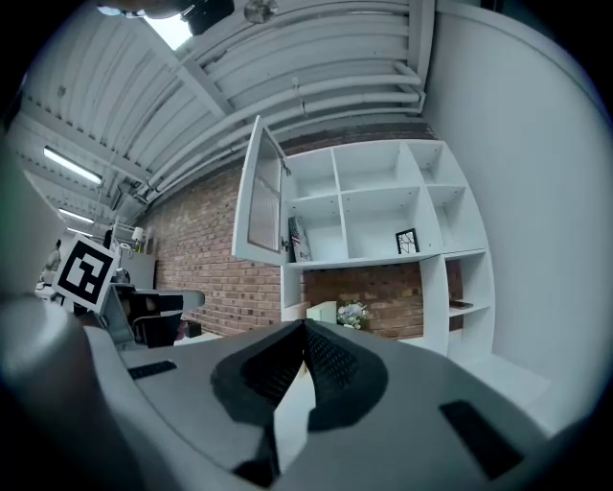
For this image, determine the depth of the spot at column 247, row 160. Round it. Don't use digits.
Forty-four centimetres.
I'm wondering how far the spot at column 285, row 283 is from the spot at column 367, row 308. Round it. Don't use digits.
Fifty centimetres.
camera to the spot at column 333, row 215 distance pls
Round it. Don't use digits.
Eighty-four centimetres.
